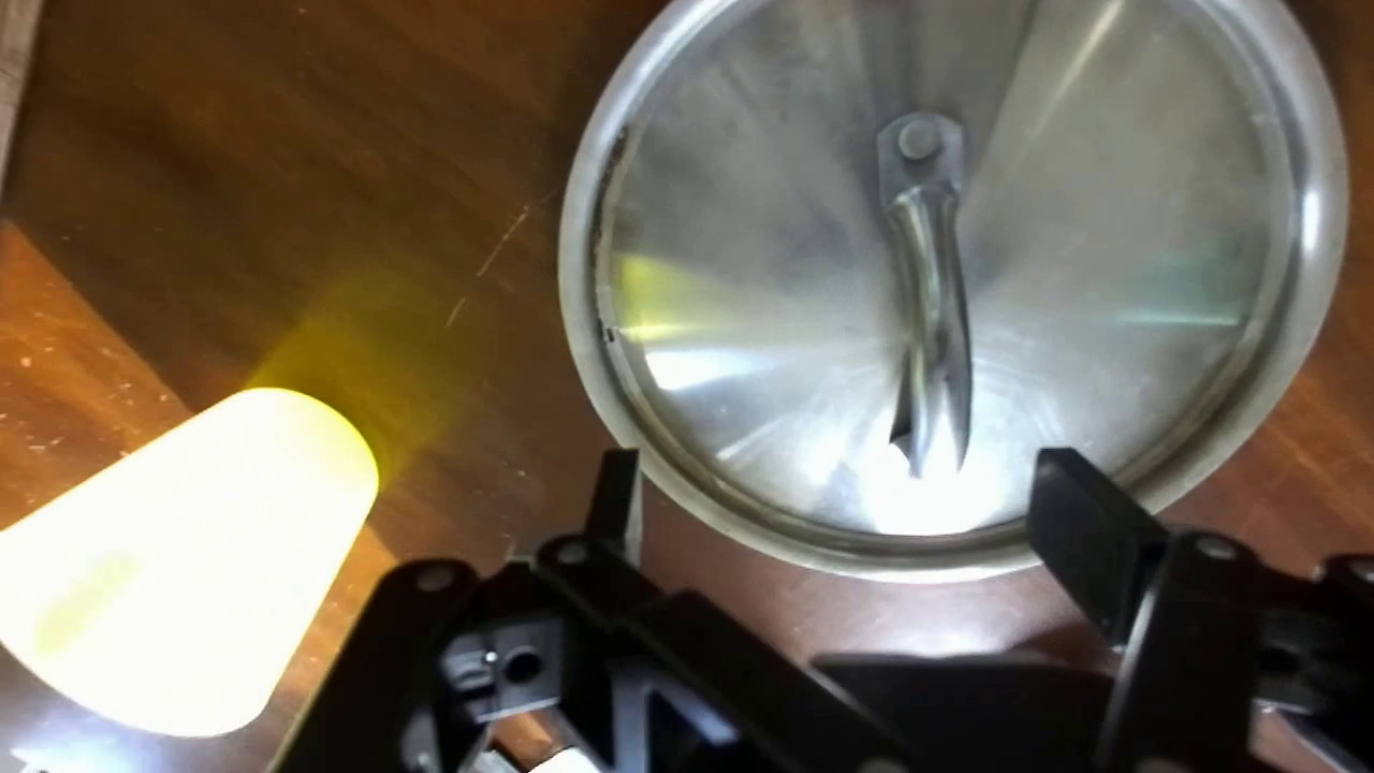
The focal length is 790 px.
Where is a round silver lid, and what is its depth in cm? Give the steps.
Pixel: (1019, 279)
Edge pixels: (560, 291), (1333, 291)
Span in pixels = 1333 - 560 = 773 px
Actual span ≈ 18.4 cm
Depth = focal length · actual span / span in pixels = 790 · 18.4 / 773 = 18.8 cm
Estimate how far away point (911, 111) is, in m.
0.186
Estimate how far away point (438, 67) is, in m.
0.198
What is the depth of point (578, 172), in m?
0.188
